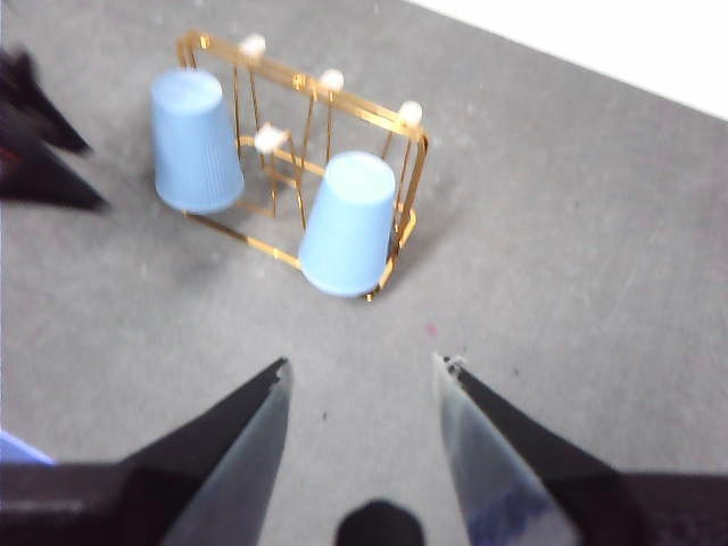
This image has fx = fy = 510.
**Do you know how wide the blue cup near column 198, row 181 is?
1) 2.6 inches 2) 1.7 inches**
1

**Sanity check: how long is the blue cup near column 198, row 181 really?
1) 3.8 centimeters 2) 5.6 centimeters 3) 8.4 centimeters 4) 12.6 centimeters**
4

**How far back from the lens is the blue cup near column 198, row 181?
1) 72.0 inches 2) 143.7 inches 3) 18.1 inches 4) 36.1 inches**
3

